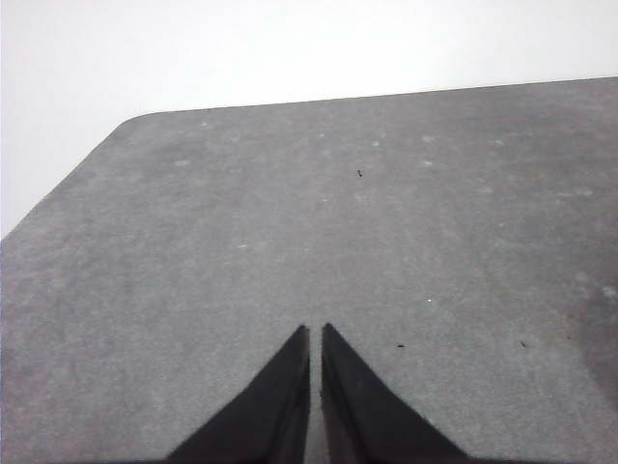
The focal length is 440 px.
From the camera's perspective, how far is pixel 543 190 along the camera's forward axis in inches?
16.42

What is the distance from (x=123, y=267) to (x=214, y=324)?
0.378 feet

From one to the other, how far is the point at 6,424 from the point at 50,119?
1.976 ft

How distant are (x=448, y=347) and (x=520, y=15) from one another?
598 mm

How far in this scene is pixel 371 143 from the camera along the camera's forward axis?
0.545 m

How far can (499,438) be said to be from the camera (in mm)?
217

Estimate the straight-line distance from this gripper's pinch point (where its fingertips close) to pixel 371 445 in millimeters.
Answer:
54

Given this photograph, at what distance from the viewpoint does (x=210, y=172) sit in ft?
1.659

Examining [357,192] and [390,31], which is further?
[390,31]

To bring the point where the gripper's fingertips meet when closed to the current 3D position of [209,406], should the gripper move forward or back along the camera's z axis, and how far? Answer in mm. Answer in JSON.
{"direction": "forward", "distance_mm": 121}

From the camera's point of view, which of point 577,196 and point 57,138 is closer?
point 577,196

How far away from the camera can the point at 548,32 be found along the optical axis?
2.206 ft

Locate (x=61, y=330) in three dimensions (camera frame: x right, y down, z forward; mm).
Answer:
(-176, 67, 304)

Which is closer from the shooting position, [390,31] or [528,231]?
[528,231]

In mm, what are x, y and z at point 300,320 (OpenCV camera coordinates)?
(-11, 59, 294)

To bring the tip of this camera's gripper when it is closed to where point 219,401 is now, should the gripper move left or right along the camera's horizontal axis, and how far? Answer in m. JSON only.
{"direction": "left", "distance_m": 0.055}

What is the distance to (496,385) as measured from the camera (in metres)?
0.242

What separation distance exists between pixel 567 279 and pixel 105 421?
12.11 inches

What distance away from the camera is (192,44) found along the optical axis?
2.162 ft

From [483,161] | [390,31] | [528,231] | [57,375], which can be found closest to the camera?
[57,375]

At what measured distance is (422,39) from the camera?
0.669 m

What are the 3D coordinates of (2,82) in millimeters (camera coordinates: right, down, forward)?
(-481, -230, 672)

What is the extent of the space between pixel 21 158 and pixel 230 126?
382 mm

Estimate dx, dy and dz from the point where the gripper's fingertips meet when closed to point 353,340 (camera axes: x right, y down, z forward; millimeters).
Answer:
(23, 38, 153)

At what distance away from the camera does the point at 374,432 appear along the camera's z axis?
72 millimetres

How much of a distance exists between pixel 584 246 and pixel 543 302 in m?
0.081

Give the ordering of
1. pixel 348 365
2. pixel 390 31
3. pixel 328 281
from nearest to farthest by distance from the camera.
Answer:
1. pixel 348 365
2. pixel 328 281
3. pixel 390 31
